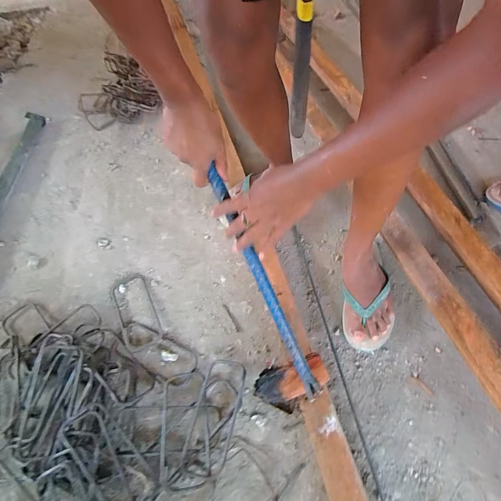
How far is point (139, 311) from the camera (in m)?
0.79
